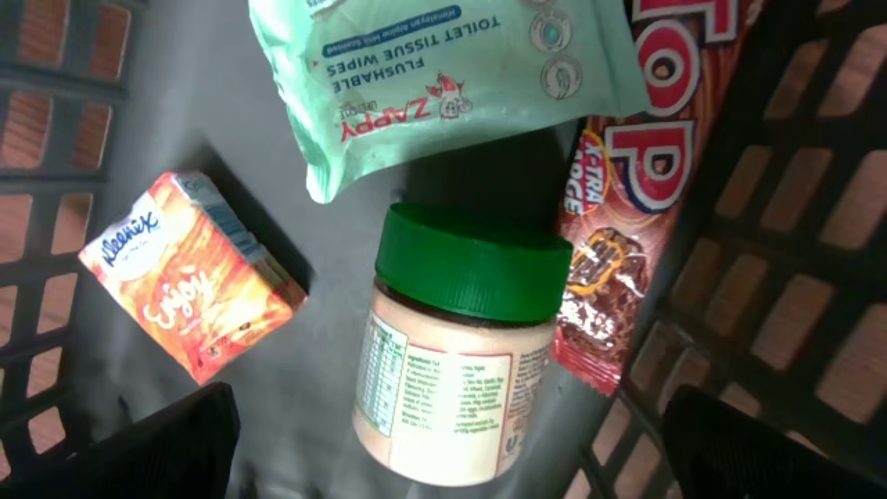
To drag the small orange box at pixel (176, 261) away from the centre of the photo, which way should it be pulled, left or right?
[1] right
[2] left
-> 2
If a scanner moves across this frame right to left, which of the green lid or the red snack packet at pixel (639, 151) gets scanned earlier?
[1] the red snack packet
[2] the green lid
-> 1
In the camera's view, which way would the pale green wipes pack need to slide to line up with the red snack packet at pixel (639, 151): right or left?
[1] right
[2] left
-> 1
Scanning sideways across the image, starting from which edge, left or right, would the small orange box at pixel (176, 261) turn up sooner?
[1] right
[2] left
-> 2
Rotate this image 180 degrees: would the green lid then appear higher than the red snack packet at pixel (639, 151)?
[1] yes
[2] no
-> 1
